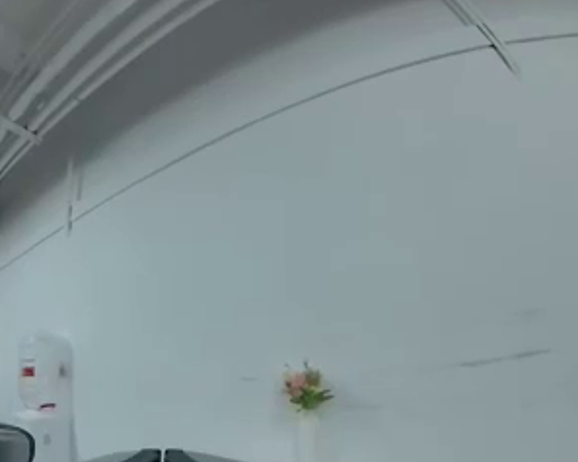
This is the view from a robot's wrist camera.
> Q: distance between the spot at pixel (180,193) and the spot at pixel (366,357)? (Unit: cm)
102.0 cm
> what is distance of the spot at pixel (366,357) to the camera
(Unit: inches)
34.4 in
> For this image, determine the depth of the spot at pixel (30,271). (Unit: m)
1.613 m
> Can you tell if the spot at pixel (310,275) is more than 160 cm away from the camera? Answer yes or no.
no
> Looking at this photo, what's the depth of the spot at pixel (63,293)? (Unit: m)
1.399 m
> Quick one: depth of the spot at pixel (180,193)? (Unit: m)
1.315 m
